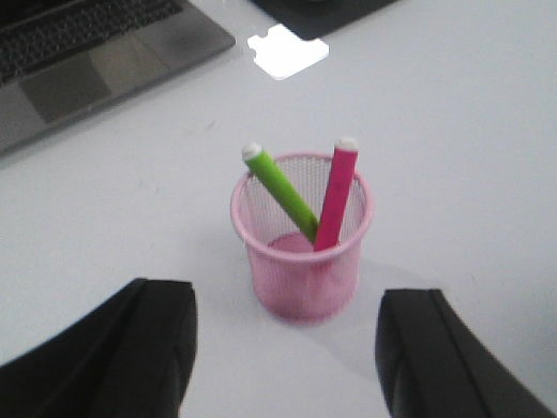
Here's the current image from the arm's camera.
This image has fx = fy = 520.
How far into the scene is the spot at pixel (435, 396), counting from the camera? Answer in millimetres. About 82 mm
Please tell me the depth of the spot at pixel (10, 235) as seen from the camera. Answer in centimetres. About 45.1 cm
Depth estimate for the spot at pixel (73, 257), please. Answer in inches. About 17.0 in
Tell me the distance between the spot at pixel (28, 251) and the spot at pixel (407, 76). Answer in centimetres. About 39.0 cm
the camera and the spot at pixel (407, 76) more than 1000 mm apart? No
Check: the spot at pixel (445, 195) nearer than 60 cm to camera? Yes
